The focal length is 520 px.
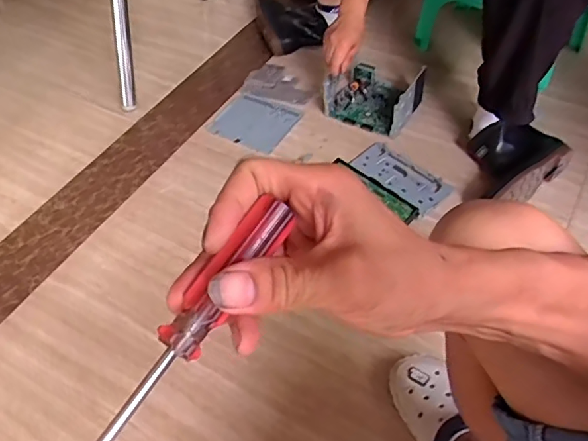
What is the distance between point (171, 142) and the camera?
3.849 feet

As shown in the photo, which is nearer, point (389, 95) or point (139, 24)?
point (389, 95)

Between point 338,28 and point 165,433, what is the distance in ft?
2.70

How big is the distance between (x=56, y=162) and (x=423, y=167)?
80.3 cm

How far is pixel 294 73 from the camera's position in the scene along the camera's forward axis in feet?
4.15

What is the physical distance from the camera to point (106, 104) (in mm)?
1244

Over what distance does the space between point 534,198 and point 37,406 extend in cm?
95.5

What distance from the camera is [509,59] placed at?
84.6cm

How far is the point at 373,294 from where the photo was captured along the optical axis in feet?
0.77

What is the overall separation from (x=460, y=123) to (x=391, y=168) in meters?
0.19

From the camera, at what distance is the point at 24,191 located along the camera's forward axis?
3.630 feet

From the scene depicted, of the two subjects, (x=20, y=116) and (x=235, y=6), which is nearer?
(x=20, y=116)

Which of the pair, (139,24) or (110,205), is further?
(139,24)

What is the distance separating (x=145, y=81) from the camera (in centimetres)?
129.5

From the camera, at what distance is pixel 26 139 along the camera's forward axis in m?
1.20

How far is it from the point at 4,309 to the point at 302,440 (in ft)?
1.91

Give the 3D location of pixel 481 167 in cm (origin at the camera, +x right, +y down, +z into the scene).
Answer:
(38.3, -10.9, 106.2)

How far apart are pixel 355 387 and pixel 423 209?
0.38m

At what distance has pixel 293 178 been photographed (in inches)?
9.87

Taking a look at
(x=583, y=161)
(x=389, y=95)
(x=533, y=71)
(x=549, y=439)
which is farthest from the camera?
(x=389, y=95)

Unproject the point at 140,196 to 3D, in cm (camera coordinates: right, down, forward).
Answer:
(-31.9, -5.0, 108.1)

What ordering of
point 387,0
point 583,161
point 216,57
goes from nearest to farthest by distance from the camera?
point 583,161
point 216,57
point 387,0

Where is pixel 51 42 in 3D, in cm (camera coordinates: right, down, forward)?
(-66.1, -48.6, 142.4)
